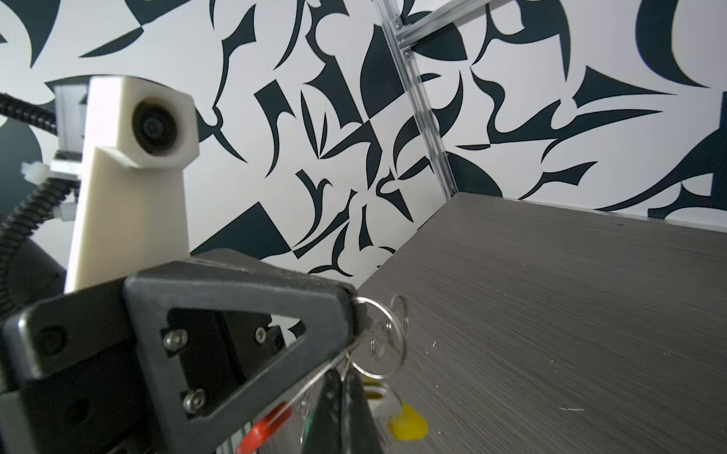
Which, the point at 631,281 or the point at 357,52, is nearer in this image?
the point at 631,281

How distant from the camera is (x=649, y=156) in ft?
1.58

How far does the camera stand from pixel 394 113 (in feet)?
2.42

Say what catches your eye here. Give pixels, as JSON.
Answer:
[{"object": "silver split ring", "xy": [382, 341]}, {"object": "yellow key", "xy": [407, 422]}, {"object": "green key", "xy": [308, 420]}]

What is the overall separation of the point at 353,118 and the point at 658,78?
506 millimetres

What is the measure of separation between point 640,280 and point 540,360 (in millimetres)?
182

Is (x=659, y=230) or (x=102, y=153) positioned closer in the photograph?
(x=102, y=153)

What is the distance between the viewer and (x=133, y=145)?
0.10m

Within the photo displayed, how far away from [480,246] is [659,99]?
1.087ft

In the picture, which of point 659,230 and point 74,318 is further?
point 659,230

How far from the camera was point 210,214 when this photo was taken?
1.808 feet

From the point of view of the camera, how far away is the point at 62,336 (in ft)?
0.26

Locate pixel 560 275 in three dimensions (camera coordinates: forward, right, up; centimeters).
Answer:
(49.4, 32.1, -7.4)

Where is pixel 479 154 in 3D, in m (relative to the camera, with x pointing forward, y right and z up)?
(0.730, 0.286, 0.170)

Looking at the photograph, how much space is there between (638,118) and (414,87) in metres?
0.43

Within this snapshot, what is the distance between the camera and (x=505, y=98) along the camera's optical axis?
59.8 centimetres

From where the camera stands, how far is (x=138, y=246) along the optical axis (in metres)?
0.11

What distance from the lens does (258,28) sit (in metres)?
0.53
